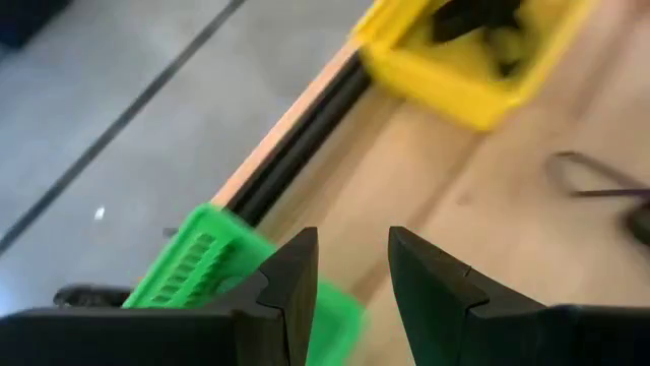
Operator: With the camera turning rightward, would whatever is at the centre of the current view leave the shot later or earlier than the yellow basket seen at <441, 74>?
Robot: Earlier
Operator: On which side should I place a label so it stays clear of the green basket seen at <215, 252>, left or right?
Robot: Right
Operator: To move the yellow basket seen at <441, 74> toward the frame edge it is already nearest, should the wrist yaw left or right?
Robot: Left
